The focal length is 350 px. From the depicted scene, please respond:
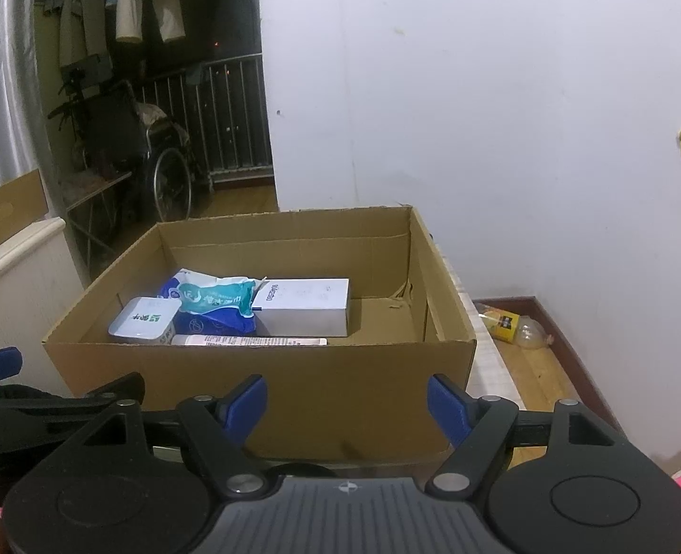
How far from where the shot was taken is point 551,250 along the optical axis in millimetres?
1048

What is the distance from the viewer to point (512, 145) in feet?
3.133

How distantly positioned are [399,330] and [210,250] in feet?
0.746

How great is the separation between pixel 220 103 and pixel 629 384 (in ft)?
14.879

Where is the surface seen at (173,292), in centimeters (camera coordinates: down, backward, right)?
(1.4, -35.1, -18.0)

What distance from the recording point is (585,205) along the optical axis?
2.754ft

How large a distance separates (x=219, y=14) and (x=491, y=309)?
4.427m

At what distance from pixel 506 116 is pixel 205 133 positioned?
3.942m

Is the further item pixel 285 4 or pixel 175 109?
pixel 175 109

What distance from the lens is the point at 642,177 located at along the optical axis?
23.25 inches

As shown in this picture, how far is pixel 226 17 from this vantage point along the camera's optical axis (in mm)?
3277

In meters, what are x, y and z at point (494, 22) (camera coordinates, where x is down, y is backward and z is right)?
(-0.762, -0.774, 0.443)

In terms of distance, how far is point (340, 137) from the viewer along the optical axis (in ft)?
3.455

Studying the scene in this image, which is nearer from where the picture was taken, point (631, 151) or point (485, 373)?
point (485, 373)

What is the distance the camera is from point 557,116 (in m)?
0.870

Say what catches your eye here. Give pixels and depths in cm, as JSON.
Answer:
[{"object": "plastic bottle", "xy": [513, 328], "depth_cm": 102.9}, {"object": "white wall", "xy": [493, 114], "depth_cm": 92.3}]

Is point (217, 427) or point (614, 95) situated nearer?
point (217, 427)

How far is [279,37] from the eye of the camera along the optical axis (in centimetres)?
92.7
